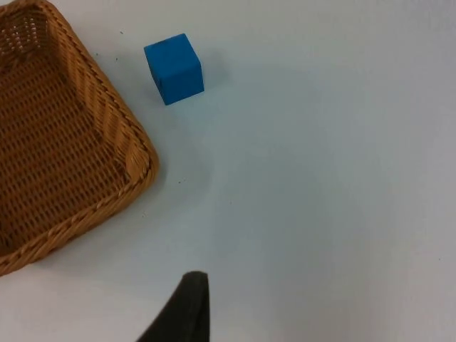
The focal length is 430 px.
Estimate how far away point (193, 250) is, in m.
0.431
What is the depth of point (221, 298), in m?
0.409
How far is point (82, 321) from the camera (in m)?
0.406
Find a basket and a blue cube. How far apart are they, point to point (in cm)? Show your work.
Basket: at (78, 157), depth: about 47.6 cm
Blue cube: at (173, 60), depth: about 47.5 cm
Offset across the image: about 14.7 cm
Depth offset = 47.6 - 47.5 = 0.1 cm
Total distance = sqrt(offset across the image^2 + depth offset^2) = sqrt(14.7^2 + 0.1^2) = 14.7 cm
